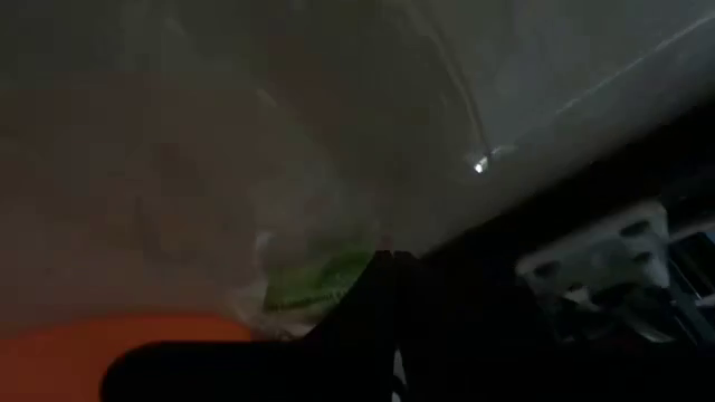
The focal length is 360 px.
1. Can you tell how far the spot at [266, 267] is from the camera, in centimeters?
I'd estimate 12.5 centimeters.
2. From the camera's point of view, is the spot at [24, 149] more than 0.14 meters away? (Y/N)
N.
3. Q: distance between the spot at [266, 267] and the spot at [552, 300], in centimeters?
11.8 centimeters or so.
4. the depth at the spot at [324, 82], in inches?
I'd estimate 2.7 inches.
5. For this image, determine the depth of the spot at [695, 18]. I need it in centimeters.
It's about 7.5 centimeters away.
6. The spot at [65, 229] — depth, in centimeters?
Estimated at 8.5 centimeters.
